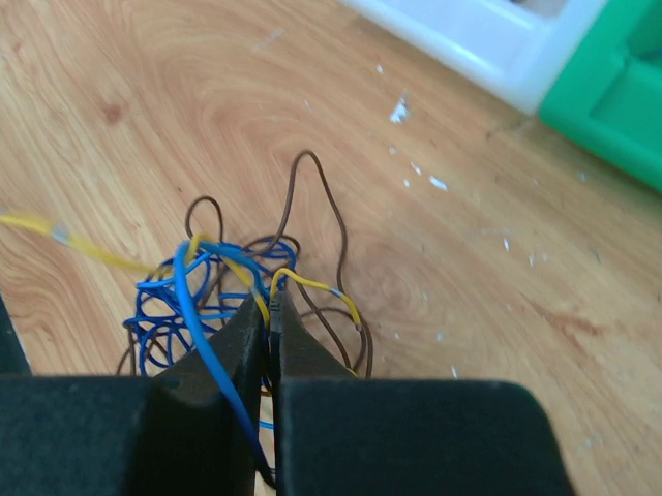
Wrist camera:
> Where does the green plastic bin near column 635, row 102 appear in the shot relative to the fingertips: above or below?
The green plastic bin near column 635, row 102 appears above the fingertips in the shot.
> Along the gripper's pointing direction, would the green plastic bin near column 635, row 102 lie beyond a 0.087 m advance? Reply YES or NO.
NO
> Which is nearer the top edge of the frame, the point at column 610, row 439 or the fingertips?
The fingertips are nearer the top of the frame than the point at column 610, row 439.
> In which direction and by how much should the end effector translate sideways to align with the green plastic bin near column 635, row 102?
It comes to 114 mm to the right.
